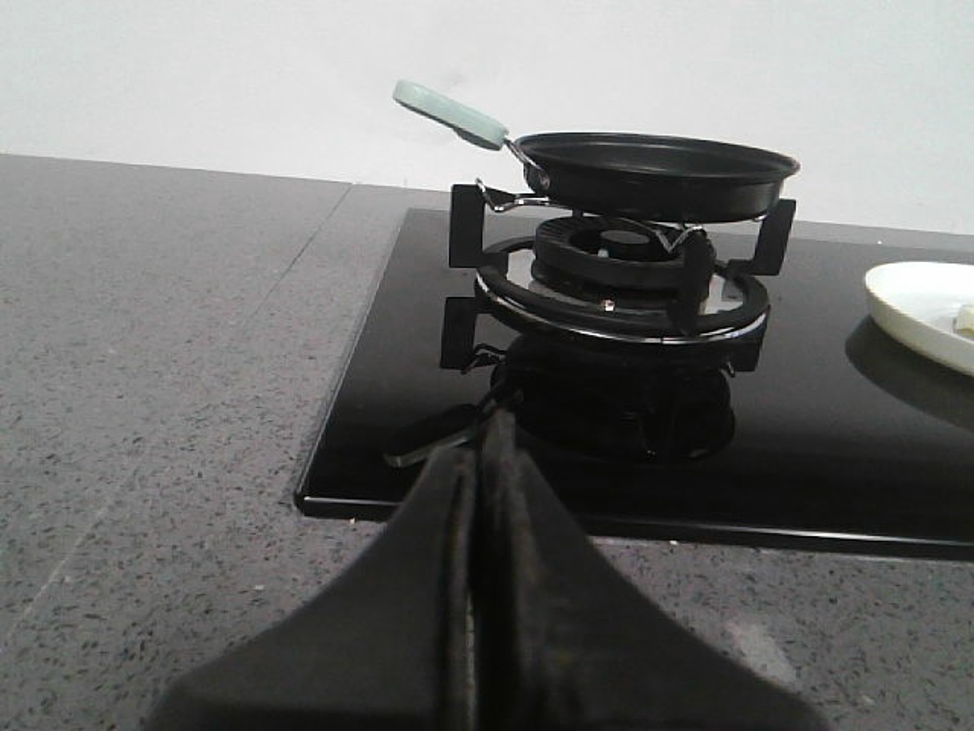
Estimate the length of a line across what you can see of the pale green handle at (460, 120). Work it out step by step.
Actual span ~ 6.3 cm
Opposite edges: (395, 87), (504, 142)
Span in pixels = sqrt((504 - 395)**2 + (142 - 87)**2) = 122 px
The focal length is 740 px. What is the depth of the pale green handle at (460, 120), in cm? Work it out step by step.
Depth = focal length * actual span / span in pixels = 740 * 6.3 / 122 = 38.2 cm
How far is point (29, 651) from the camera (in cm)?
18.9
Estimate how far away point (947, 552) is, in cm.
25.6
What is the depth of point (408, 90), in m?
0.378
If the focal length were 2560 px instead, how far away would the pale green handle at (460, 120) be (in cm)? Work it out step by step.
Depth = focal length * actual span / span in pixels = 2560 * 6.3 / 122 = 132.2 cm
